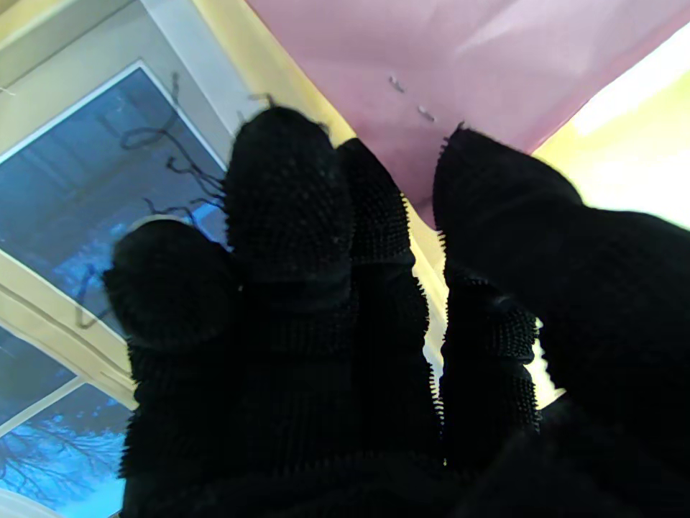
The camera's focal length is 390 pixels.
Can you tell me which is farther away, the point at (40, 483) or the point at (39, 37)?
the point at (40, 483)

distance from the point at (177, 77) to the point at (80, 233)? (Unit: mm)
185 millimetres

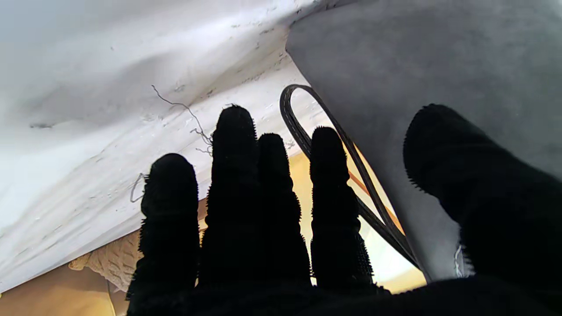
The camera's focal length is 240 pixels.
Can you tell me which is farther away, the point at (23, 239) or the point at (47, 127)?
the point at (23, 239)

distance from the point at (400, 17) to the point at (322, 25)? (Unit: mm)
41 millimetres

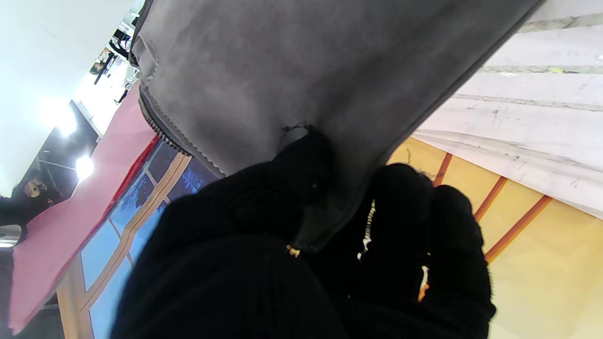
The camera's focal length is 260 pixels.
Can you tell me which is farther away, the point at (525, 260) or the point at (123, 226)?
the point at (123, 226)

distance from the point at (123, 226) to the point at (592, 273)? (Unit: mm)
1168 millimetres

